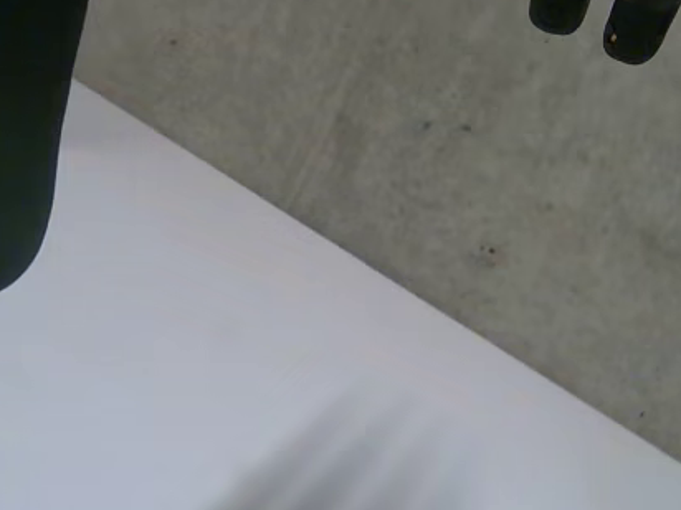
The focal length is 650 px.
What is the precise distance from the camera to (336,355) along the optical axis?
51.4cm

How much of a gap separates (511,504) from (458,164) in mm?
302

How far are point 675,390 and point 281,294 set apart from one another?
0.35 meters

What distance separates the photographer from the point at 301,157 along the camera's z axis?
680 mm

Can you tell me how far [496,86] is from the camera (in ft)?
1.91

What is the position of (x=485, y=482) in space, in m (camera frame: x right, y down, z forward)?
(0.100, 0.157, 0.459)

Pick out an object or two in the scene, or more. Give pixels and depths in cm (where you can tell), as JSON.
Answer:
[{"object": "wall", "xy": [580, 182], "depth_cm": 56.7}, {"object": "table", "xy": [85, 444]}]

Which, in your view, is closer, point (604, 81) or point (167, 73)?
point (604, 81)

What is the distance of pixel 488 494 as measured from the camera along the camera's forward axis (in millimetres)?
451

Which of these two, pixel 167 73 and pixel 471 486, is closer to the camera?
pixel 471 486

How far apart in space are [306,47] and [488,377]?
36.9cm

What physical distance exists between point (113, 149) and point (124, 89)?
0.13 meters

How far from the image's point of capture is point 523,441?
51.2cm

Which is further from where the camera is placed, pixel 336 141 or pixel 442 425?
pixel 336 141

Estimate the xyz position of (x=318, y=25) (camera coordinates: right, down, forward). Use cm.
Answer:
(-2.3, -23.3, 64.7)

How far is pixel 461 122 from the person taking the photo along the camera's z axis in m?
0.60

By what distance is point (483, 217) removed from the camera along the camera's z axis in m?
0.61

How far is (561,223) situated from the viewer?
58.2 cm
